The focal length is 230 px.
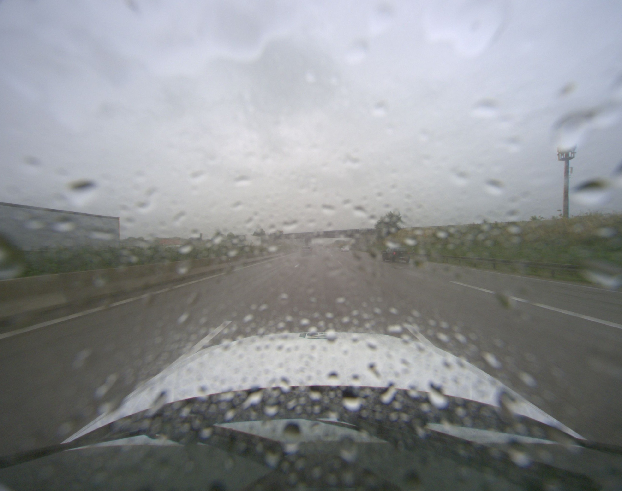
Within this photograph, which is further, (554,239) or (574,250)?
(554,239)

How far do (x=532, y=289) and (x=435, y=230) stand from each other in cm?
3113

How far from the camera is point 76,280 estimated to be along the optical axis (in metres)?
6.50

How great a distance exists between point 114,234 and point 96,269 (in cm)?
1742

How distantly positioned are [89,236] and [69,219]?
1959 millimetres

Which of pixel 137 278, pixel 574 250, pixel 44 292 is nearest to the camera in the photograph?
pixel 44 292

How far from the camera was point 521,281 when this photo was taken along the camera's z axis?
984 centimetres

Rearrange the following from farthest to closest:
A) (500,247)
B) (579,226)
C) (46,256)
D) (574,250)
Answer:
(500,247) > (579,226) > (574,250) > (46,256)

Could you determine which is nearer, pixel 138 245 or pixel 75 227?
pixel 138 245

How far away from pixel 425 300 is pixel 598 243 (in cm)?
1528

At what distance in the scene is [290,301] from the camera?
21.0ft

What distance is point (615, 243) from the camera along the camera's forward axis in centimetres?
1274

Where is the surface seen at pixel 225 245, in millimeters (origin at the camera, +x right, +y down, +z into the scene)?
(-7429, 97, 19266)

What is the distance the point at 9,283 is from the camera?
16.8 ft

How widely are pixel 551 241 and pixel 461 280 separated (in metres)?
12.7

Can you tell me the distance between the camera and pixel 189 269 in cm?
1232

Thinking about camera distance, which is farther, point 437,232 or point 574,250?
point 437,232

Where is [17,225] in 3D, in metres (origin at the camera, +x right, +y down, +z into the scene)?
(-18.16, -1.15, 14.19)

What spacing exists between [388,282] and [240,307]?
19.9 ft

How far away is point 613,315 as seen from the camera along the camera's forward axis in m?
4.90

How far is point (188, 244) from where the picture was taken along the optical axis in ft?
42.6

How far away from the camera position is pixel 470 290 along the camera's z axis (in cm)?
779

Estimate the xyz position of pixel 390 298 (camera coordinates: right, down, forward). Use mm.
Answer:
(2122, 1509, 6588)
